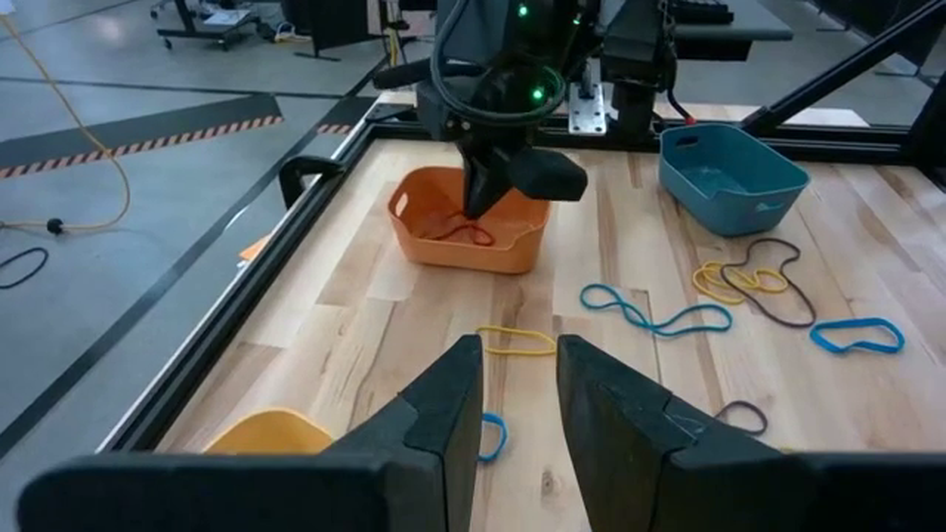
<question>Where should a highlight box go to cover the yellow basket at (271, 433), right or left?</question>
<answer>Left.</answer>
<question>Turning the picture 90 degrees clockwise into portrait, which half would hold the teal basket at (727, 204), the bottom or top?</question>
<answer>Bottom.</answer>
